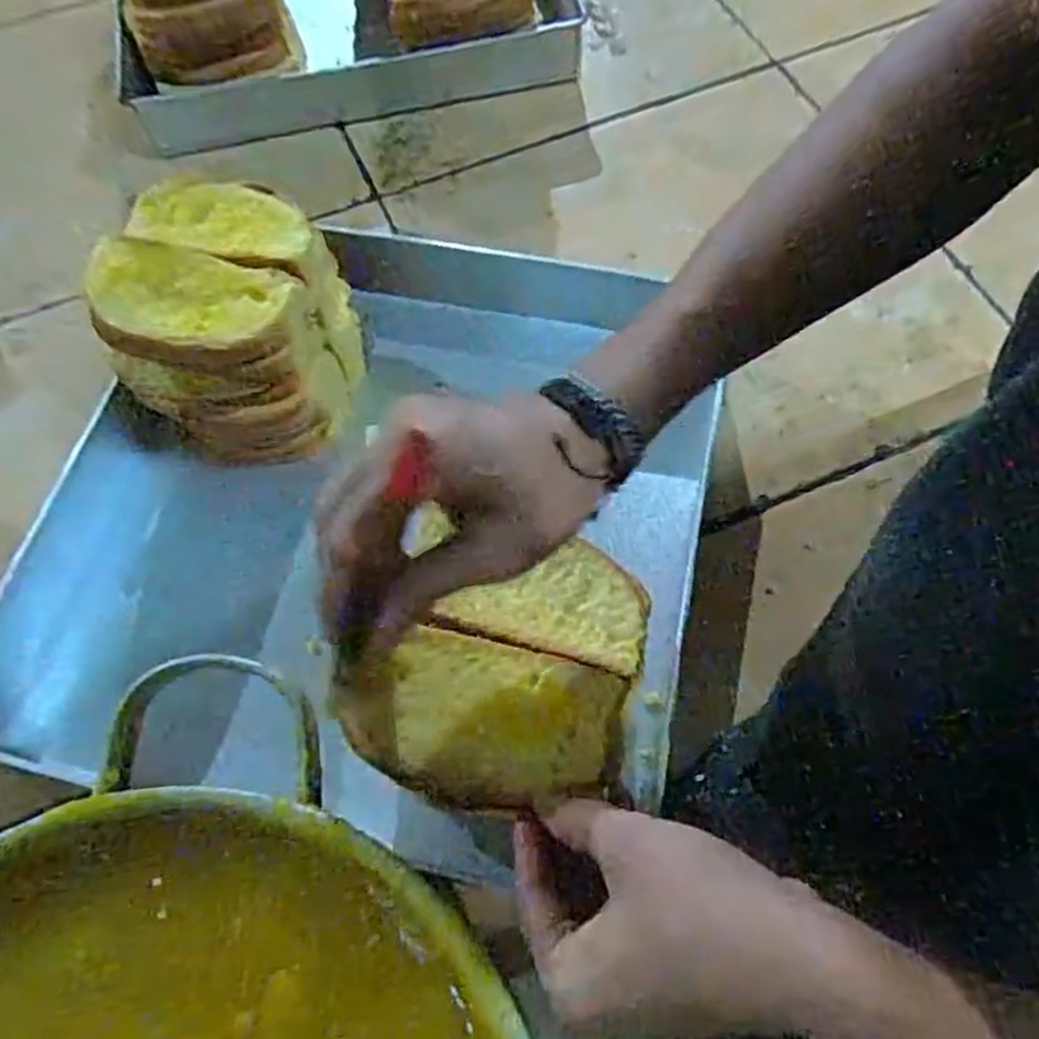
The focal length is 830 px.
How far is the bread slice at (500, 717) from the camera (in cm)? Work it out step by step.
Edge pixels: (334, 689), (617, 761)
True span: about 13.4 cm
Span in pixels = sqrt((617 - 334)^2 + (761 - 689)^2) = 292 px
Distance from the camera = focal length * true span / span in pixels = 830 * 13.4 / 292 = 38.1 cm
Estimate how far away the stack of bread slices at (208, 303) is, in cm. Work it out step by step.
Edge pixels: (89, 316), (360, 318)
True span: about 18.5 cm
Span in pixels = sqrt((360 - 89)^2 + (318 - 316)^2) = 271 px
Distance from the camera = focal length * true span / span in pixels = 830 * 18.5 / 271 = 56.7 cm
